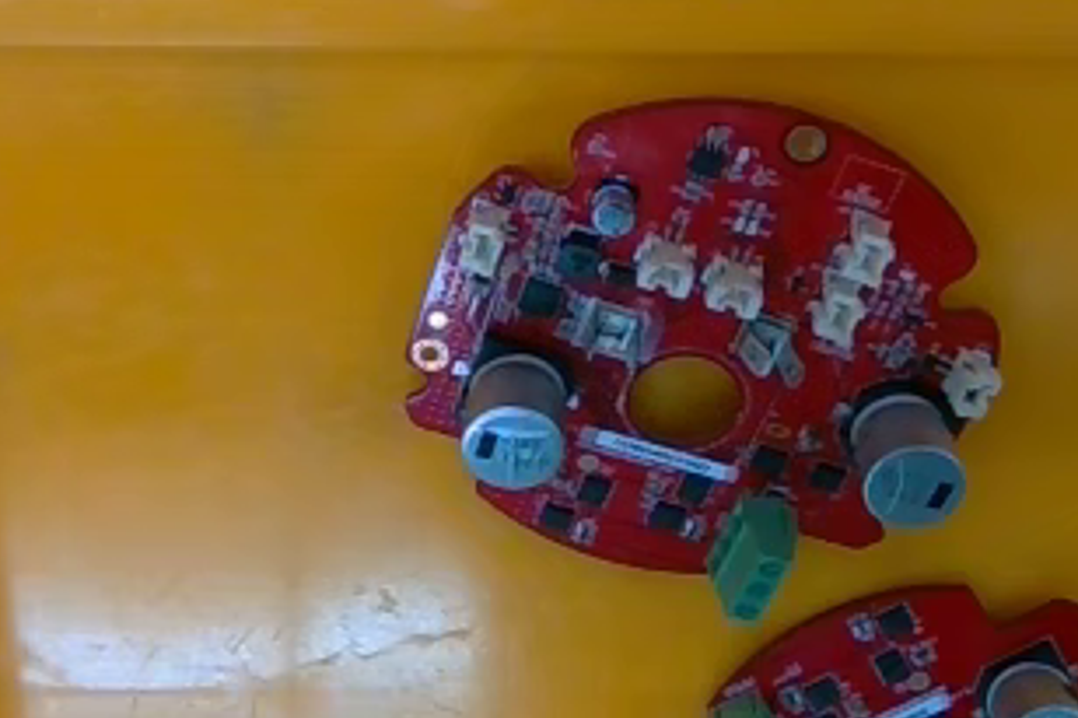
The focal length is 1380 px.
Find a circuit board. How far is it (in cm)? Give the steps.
Location: (810, 271)
Endpoints: (414, 336), (995, 336)
Span in pixels = 995 - 414 = 581 px
True span ≈ 9.5 cm
Distance from the camera = focal length · true span / span in pixels = 1380 · 9.5 / 581 = 22.6 cm
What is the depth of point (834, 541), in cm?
23.9
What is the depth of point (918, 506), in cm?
21.8
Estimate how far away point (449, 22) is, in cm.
14.7
